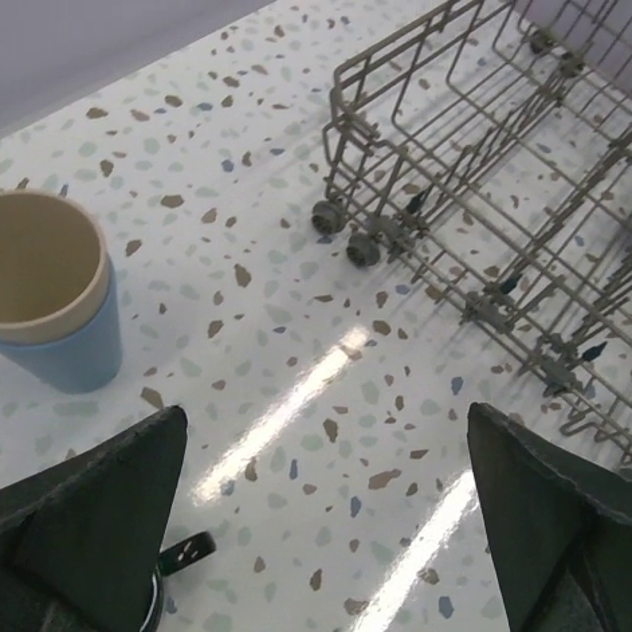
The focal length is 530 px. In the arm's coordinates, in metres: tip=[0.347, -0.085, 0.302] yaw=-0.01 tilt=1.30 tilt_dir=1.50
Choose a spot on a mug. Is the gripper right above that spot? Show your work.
Mug: pixel (18, 265)
Where the gripper would land: (265, 519)
Gap right in the image ≈ -0.172 m
Gap up in the image ≈ 0.136 m
Image right, in the arm's axes = (cos(yaw), sin(yaw)) = (cos(-0.01), sin(-0.01)) = (1.000, -0.010)
Image up, in the arm's axes = (-sin(yaw), cos(yaw)) = (0.010, 1.000)
Move = gap right · image right + gap up · image up = -0.172 · (1.000, -0.010) + 0.136 · (0.010, 1.000) = (-0.171, 0.138) m
Target = tip + move = (0.347, -0.085) + (-0.171, 0.138) = (0.176, 0.053) m
Distance to move = √((-0.171)² + 0.138²) = 0.220 m
Lined up (within 0.02 m)? 0.220 ≥ 0.02, so no
